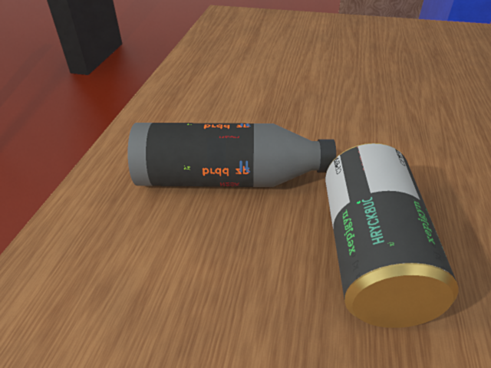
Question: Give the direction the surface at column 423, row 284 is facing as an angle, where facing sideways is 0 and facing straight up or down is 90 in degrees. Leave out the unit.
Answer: 0

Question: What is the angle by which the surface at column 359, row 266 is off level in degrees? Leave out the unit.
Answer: 55

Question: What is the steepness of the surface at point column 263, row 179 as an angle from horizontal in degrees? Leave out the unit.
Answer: 81

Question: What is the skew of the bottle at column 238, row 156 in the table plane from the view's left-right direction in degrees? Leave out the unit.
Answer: 1

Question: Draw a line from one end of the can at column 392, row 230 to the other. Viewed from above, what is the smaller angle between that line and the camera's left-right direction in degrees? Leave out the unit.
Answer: 87

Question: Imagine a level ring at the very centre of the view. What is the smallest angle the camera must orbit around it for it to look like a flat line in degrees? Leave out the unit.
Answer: 42

